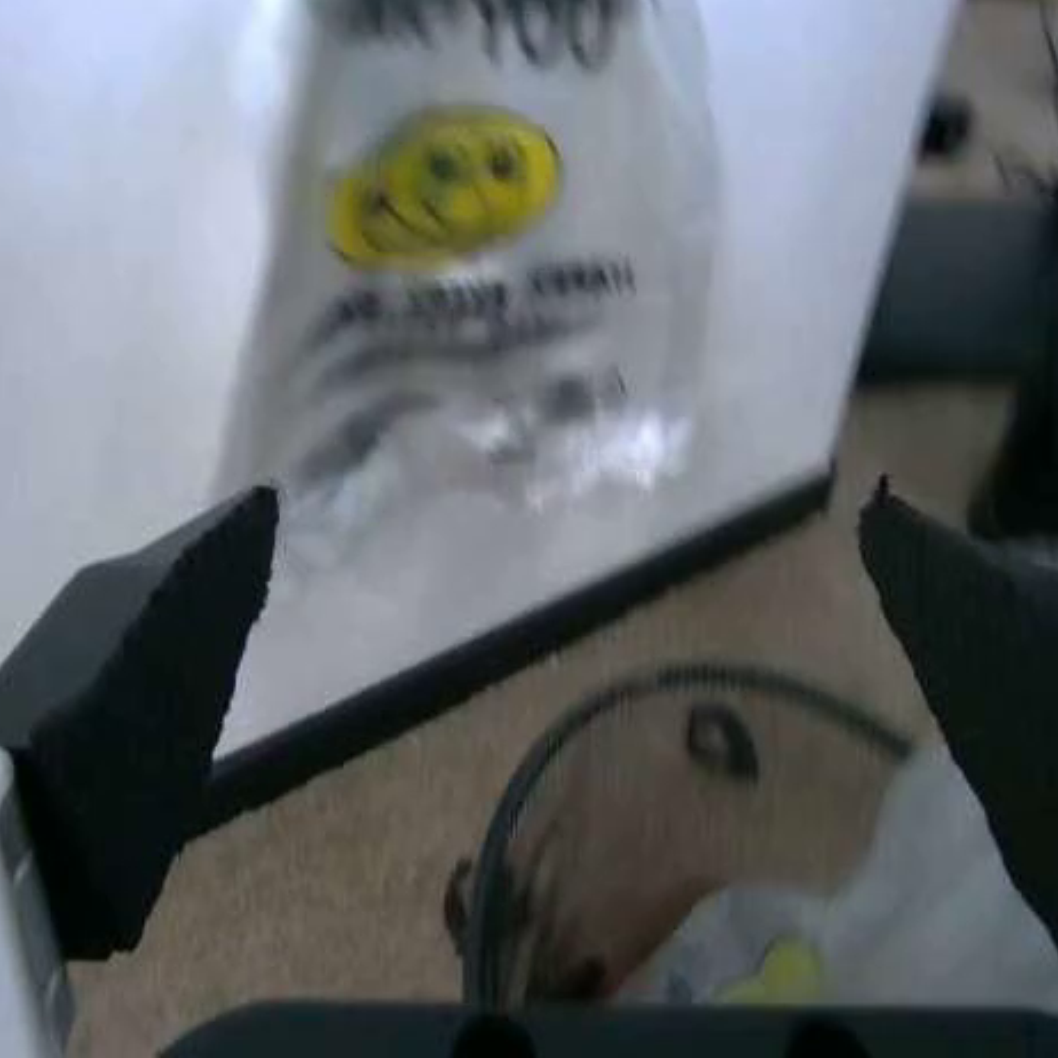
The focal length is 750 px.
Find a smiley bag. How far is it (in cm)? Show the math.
Pixel: (491, 177)
Opposite edges: (270, 241), (712, 261)
Size in the image = √((712 - 270)² + (261 - 241)²) = 442 px
True size ≈ 27.7 cm
Depth = focal length · true size / size in the image = 750 · 27.7 / 442 = 47.0 cm
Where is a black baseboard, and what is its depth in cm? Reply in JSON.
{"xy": [266, 770], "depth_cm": 57.6}
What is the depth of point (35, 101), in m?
0.34
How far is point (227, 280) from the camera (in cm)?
41.1
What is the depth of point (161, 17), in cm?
34.6
